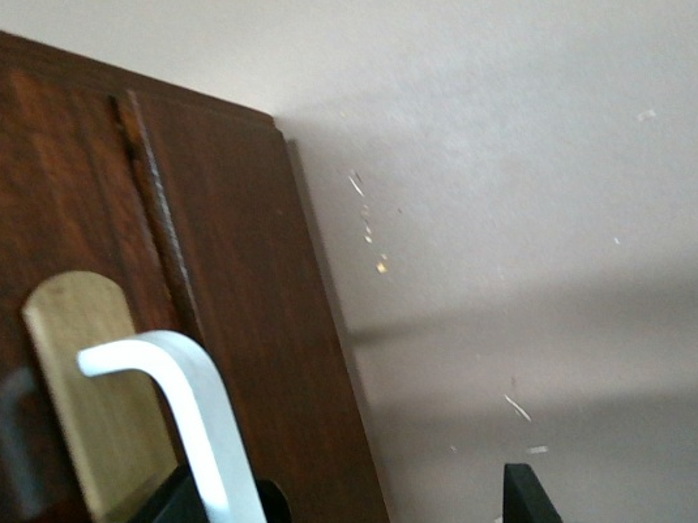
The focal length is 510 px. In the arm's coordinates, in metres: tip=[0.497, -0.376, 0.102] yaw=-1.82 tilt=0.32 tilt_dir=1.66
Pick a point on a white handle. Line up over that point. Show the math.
White handle: pixel (206, 449)
Where the gripper would land: (430, 361)
Gap right in the image ≈ -0.022 m
Gap up in the image ≈ 0.029 m, after correcting for the viewing angle (in raw pixels, the point is below the landing spot)
Image right, in the arm's axes = (cos(yaw), sin(yaw)) = (cos(-1.82), sin(-1.82)) = (-0.247, -0.969)
Image up, in the arm's axes = (-sin(yaw), cos(yaw)) = (0.969, -0.247)
Move = gap right × image right + gap up × image up = -0.022 × (-0.247, -0.969) + 0.029 × (0.969, -0.247) = (0.034, 0.014) m
New position = tip + move = (0.497, -0.376) + (0.034, 0.014) = (0.531, -0.362) m
Distance to move = √(0.034² + 0.014²) = 0.037 m
Lined up before the move (within 0.02 m)? 0.037 ≥ 0.02, so no
